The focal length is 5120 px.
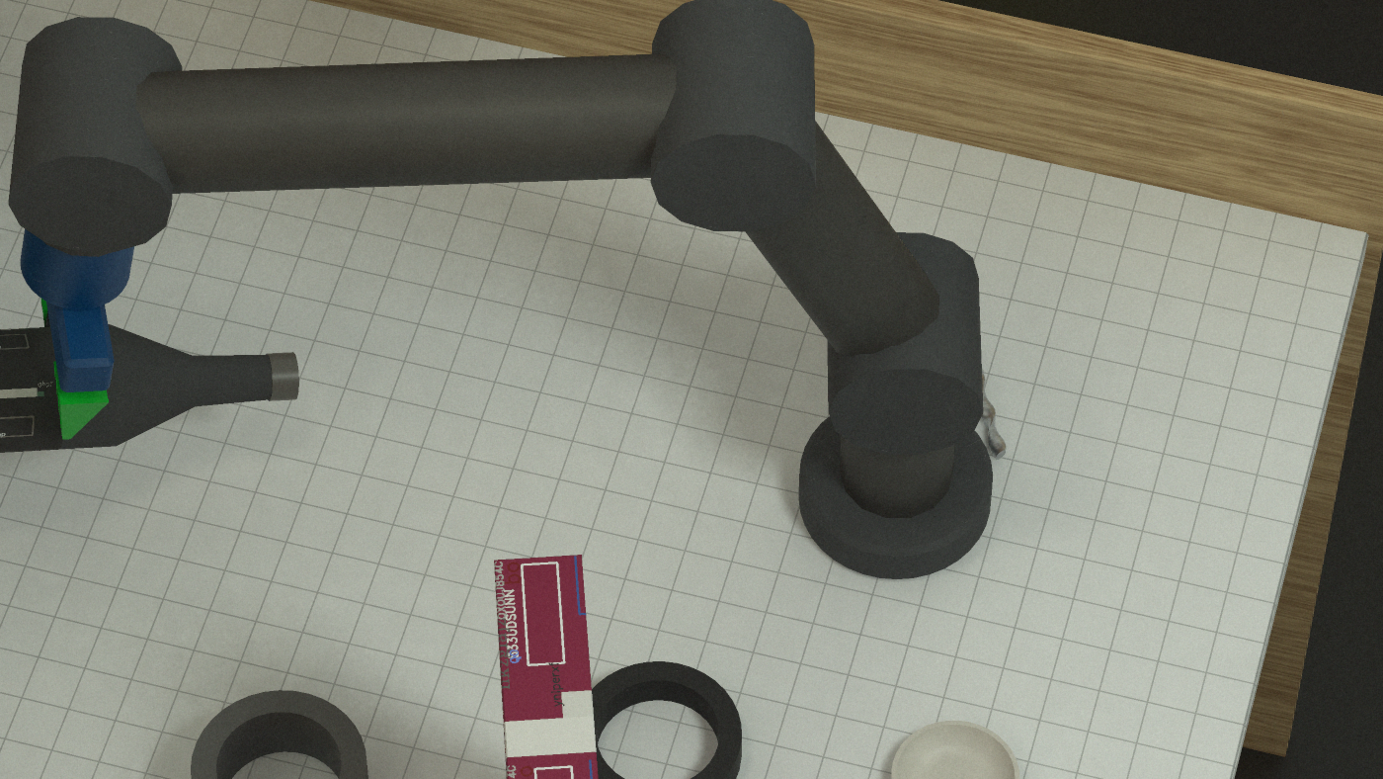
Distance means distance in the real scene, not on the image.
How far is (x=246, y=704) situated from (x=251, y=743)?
1.21 inches

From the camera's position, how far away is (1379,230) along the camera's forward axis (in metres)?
3.391

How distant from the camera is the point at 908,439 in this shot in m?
3.126

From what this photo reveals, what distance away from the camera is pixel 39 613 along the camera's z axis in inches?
127.05

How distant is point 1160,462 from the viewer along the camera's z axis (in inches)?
129.63

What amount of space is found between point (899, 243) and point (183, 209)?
584mm

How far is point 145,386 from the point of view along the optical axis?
315.7 cm

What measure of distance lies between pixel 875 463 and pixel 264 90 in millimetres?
487

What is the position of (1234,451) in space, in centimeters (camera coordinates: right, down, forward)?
(35.0, 4.0, 329.7)

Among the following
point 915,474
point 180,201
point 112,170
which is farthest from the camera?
point 180,201

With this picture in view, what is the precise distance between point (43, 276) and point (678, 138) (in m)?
0.413

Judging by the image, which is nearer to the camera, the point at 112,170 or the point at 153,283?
the point at 112,170

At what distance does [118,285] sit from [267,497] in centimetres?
26.7

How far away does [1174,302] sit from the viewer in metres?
3.364

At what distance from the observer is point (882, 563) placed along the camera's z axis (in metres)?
3.224

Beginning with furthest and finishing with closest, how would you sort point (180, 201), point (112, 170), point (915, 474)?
point (180, 201) → point (915, 474) → point (112, 170)

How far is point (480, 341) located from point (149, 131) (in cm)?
46.0

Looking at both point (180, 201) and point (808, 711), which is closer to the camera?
point (808, 711)

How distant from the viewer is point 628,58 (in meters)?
2.931

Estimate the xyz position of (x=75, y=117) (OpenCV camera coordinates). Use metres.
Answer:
(-0.352, -0.156, 2.924)

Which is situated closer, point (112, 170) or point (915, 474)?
point (112, 170)

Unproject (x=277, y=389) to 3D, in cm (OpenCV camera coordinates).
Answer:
(-25.9, 0.0, 319.8)

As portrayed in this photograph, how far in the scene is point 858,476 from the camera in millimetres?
3207
